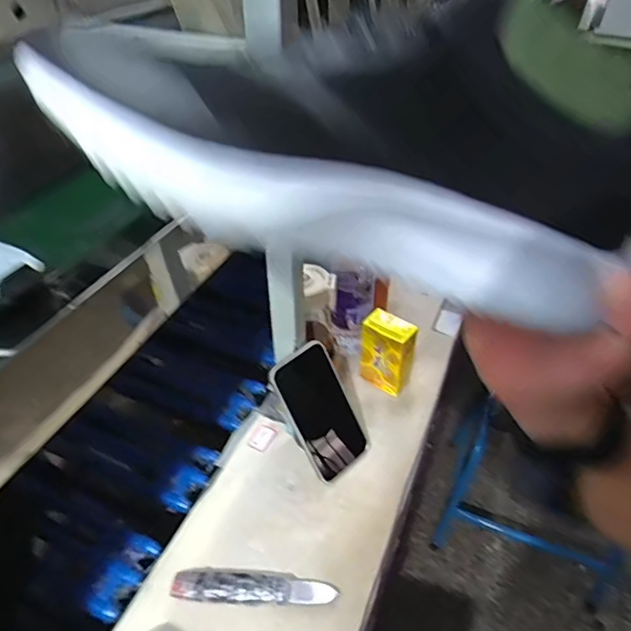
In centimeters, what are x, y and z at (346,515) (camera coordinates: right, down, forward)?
(3.6, 23.2, 56.3)

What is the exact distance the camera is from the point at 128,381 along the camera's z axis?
2.513 ft

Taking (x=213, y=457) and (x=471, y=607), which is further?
(x=471, y=607)

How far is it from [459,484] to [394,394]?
2.608 feet

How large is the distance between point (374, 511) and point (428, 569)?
761 millimetres

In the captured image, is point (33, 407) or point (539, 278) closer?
point (539, 278)

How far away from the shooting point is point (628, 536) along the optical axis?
38.8 cm

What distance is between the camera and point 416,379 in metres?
0.699

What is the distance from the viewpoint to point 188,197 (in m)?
0.190

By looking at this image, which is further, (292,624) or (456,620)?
(456,620)

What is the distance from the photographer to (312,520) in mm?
558

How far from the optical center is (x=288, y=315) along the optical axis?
0.566 m

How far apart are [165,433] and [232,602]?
13.54 inches

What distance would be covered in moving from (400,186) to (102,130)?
0.120 meters

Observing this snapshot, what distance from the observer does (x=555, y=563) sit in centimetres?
117.4

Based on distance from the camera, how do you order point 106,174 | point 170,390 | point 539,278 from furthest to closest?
point 170,390 → point 539,278 → point 106,174

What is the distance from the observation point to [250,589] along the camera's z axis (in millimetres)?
493

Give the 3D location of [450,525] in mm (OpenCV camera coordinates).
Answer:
(349, 545, 1258)

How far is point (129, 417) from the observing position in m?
0.771

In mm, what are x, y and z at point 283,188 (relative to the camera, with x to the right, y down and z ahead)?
(-13, -51, 196)

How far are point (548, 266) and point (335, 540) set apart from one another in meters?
0.431

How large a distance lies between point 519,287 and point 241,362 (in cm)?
61.0

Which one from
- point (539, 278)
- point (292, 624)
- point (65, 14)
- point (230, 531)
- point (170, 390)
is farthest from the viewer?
point (170, 390)
